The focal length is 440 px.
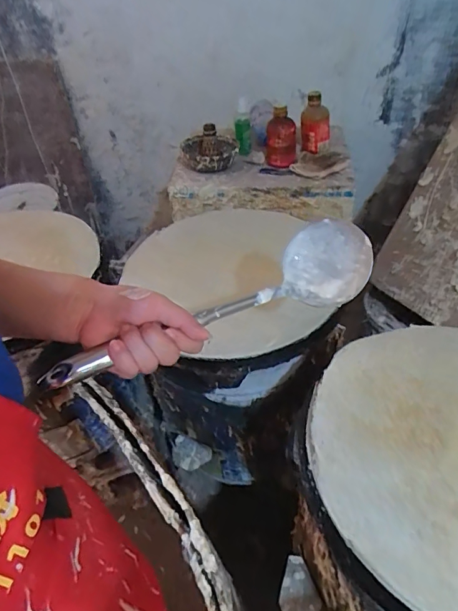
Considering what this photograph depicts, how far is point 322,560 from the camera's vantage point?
1.852 feet

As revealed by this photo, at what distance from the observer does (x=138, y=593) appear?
60.9 centimetres

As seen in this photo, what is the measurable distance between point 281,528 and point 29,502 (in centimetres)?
104.3

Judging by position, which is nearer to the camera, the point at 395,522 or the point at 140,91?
the point at 395,522

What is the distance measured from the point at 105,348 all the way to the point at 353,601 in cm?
43.4

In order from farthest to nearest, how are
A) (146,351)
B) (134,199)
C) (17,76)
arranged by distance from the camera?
(134,199), (17,76), (146,351)

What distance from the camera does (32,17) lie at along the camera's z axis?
139.2cm

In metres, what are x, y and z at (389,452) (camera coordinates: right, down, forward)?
(0.182, 0.168, 0.499)

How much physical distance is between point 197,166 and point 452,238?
699mm

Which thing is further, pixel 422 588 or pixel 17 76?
pixel 17 76

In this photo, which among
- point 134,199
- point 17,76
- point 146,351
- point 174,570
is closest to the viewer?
point 146,351

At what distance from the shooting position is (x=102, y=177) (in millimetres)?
1732

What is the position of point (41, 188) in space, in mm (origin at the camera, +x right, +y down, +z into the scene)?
(-694, -433, 1620)

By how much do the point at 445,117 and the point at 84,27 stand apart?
4.032 feet

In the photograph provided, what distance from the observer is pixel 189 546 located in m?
0.533

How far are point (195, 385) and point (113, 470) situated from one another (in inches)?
25.69

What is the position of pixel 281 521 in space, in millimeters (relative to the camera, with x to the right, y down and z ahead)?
(144, 597, 1212)

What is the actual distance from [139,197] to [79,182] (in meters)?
0.239

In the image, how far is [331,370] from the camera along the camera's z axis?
0.581m

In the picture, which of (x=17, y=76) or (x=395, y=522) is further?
(x=17, y=76)

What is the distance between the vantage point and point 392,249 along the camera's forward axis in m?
1.289

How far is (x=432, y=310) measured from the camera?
47.04 inches

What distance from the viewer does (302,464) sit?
52.2 cm
